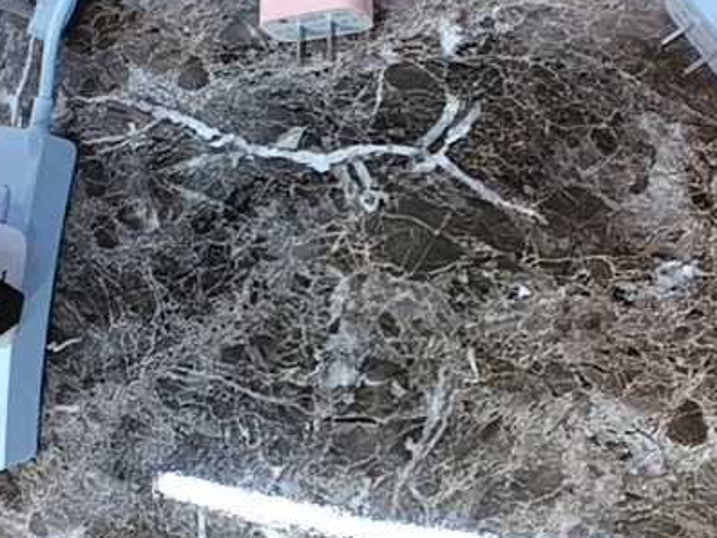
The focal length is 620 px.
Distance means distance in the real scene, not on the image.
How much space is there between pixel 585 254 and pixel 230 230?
142mm

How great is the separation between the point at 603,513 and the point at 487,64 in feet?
0.570

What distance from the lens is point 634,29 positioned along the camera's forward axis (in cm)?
20.3

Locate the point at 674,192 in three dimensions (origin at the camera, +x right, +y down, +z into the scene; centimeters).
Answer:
(11.2, -2.8, 20.0)

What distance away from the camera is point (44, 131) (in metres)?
0.276

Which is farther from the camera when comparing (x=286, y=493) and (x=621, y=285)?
(x=286, y=493)

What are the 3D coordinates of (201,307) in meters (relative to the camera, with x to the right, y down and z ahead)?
(-0.067, 0.016, 0.261)

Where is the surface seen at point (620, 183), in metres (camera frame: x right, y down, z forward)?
(0.093, -0.031, 0.206)

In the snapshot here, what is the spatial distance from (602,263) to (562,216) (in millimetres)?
22

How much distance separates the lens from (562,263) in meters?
0.213

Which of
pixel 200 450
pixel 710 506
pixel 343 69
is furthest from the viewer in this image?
pixel 200 450

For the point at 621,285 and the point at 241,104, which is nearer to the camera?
the point at 621,285

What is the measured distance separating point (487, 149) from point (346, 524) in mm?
158

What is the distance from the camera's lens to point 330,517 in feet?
0.795

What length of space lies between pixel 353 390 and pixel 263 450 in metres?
0.050

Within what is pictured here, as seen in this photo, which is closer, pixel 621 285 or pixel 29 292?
pixel 621 285

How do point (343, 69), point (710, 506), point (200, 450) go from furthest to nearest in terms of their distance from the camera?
point (200, 450) → point (343, 69) → point (710, 506)

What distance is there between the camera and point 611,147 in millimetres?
207

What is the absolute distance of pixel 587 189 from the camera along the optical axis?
210 millimetres

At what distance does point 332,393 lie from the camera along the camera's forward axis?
9.51 inches

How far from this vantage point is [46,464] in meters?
0.296

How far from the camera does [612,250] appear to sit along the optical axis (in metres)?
0.207

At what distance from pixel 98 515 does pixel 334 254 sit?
0.611ft
